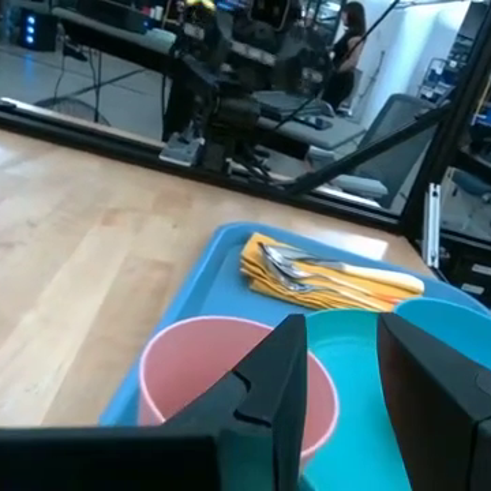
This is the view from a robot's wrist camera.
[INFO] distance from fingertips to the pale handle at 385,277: 0.42 m
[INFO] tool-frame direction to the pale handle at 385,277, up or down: down
